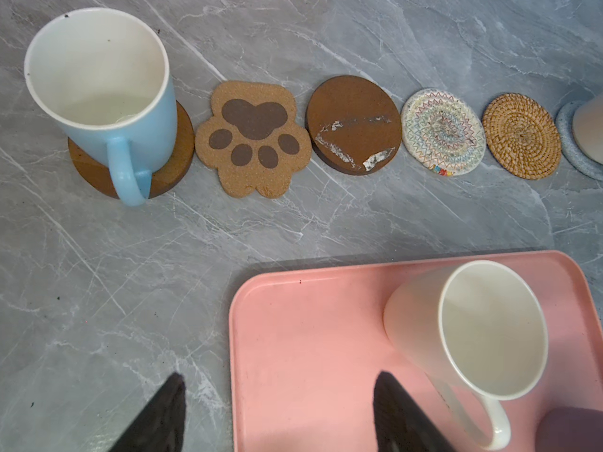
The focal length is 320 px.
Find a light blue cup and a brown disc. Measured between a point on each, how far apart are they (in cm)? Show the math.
Light blue cup: at (99, 79), depth ≈ 25.1 cm
Brown disc: at (354, 124), depth ≈ 34.5 cm
Offset across the image ≈ 22.2 cm
Depth offset = 34.5 - 25.1 = 9.4 cm
Total distance = √(offset across the image² + depth offset²) = √(22.2² + 9.4²) = 24.1 cm
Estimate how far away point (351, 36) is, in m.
0.392
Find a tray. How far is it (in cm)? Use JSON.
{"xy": [309, 345], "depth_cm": 28.6}
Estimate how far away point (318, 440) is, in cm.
26.7
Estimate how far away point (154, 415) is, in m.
0.076
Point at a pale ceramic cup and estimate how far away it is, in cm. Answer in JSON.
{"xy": [479, 354], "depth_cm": 24.9}
